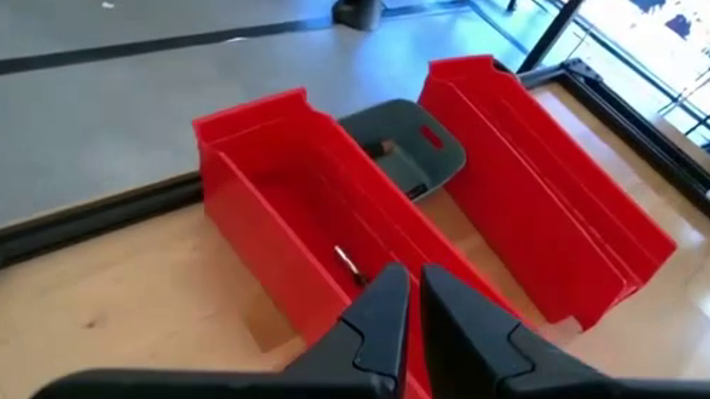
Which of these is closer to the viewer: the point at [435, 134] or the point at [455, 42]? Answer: point at [435, 134]
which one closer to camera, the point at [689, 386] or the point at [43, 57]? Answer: point at [689, 386]
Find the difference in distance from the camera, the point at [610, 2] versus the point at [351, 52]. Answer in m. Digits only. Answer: 0.90
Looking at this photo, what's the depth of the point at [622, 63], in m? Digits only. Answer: 2.97
